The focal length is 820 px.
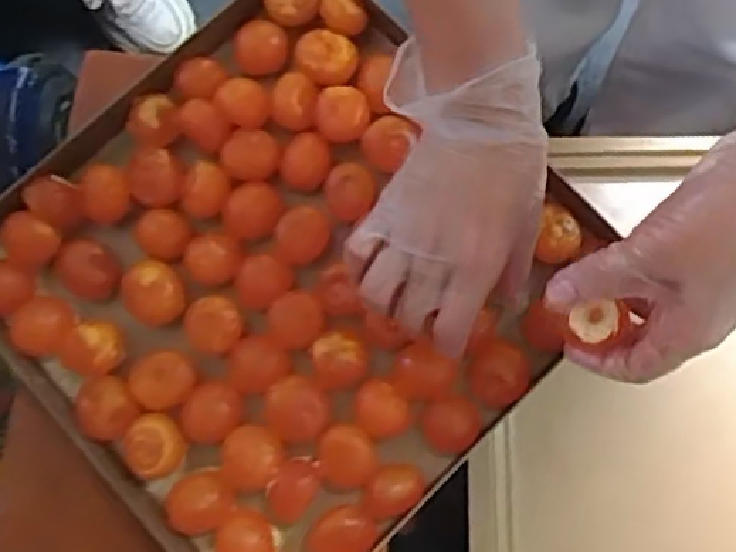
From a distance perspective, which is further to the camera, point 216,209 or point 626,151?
point 626,151

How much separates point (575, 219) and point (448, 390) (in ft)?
0.384

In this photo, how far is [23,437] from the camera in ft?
1.607

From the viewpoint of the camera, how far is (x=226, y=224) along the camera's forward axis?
1.550 feet

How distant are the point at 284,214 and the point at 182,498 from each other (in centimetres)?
15.9

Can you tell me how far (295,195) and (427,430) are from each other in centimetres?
15.3

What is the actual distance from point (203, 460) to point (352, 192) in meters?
0.169

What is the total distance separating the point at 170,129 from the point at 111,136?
0.039 m

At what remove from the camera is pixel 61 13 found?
1468 millimetres

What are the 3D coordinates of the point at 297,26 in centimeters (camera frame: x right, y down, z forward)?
(-4.2, -15.0, 49.0)

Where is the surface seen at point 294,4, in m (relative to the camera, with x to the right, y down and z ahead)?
(-0.043, -0.159, 0.480)

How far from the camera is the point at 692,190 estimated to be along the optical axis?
0.323m

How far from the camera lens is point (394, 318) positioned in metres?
0.411

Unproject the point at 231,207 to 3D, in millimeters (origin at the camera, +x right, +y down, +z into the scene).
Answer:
(-76, -39, 467)

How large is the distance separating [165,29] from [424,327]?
0.878 meters

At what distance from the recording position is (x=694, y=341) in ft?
1.145

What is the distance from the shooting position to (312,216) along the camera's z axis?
0.460 meters

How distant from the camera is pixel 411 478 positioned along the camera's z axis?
43.2 centimetres

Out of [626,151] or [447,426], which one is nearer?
[447,426]

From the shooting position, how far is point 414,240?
394 millimetres
